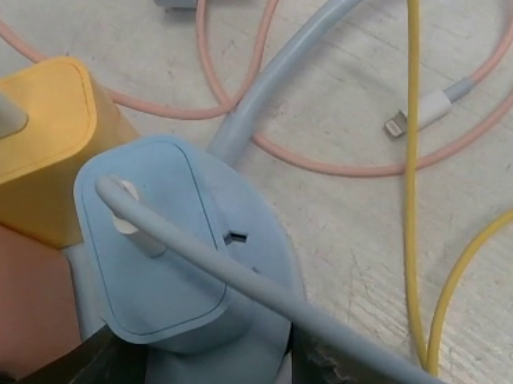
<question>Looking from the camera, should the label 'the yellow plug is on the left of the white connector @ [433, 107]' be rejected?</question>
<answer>no</answer>
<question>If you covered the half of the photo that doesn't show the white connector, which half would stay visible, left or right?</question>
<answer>right</answer>
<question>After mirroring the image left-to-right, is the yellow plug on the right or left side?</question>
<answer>right</answer>
